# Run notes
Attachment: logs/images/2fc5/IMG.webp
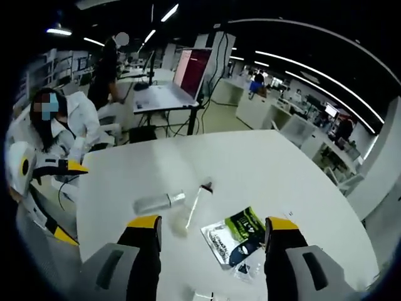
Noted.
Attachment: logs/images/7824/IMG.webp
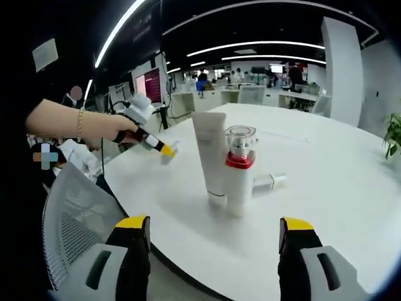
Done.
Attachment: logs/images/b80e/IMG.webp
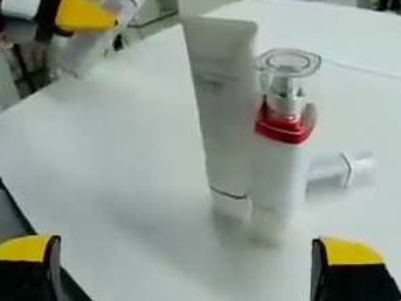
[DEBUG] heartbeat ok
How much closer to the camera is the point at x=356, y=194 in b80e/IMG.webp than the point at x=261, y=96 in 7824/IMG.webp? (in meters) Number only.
1.553

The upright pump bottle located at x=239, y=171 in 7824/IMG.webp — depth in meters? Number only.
0.181

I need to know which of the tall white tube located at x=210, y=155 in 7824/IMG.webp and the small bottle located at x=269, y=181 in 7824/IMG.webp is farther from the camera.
small bottle

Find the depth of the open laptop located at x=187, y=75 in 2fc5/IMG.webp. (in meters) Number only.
0.526

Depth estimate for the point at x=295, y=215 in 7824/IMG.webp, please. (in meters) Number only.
0.200

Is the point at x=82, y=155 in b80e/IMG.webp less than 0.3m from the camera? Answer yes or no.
no

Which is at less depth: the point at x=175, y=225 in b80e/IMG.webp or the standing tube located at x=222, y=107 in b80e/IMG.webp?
standing tube located at x=222, y=107 in b80e/IMG.webp

